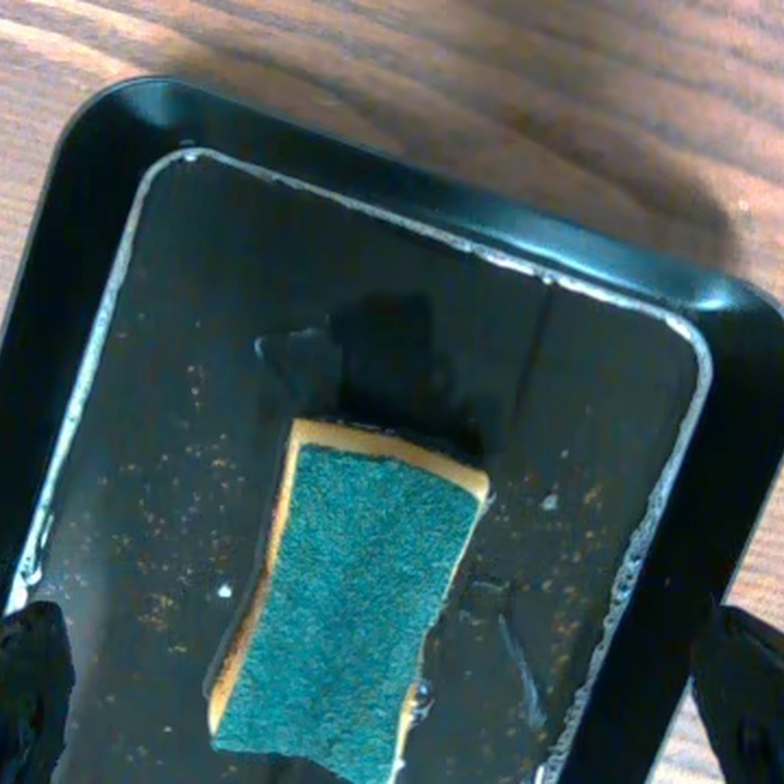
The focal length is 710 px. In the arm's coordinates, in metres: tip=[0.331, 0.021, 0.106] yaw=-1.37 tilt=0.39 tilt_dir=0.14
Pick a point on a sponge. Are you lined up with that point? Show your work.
Sponge: at (345, 599)
Spot straight below the gripper: (369, 501)
Offset right in the picture ≈ -0.007 m
Offset up in the picture ≈ -0.027 m
Picture right, in the arm's axes = (cos(yaw), sin(yaw)) = (cos(-1.37), sin(-1.37)) = (0.199, -0.980)
Picture up, in the arm's axes = (-sin(yaw), cos(yaw)) = (0.980, 0.199)
Move = offset right × picture right + offset up × picture up = -0.007 × (0.199, -0.980) + (-0.027) × (0.980, 0.199) = (-0.028, 0.001) m
Goal = tip + move = (0.331, 0.021) + (-0.028, 0.001) = (0.303, 0.022) m
Length of the move = √((-0.028)² + 0.001²) = 0.028 m
Lined up (within 0.02 m)? 0.028 ≥ 0.02, so no
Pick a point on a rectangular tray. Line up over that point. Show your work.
Rectangular tray: at (118, 327)
Spot straight below the gripper: (369, 501)
Offset right in the picture ≈ -0.073 m
Offset up in the picture ≈ 0.044 m
Picture right, in the arm's axes = (cos(yaw), sin(yaw)) = (cos(-1.37), sin(-1.37)) = (0.199, -0.980)
Picture up, in the arm's axes = (-sin(yaw), cos(yaw)) = (0.980, 0.199)
Move = offset right × picture right + offset up × picture up = -0.073 × (0.199, -0.980) + 0.044 × (0.980, 0.199) = (0.029, 0.080) m
Goal = tip + move = (0.331, 0.021) + (0.029, 0.080) = (0.360, 0.101) m
Length of the move = √(0.029² + 0.080²) = 0.085 m
Lined up to begin with (within 0.02 m)? 0.085 ≥ 0.02, so no
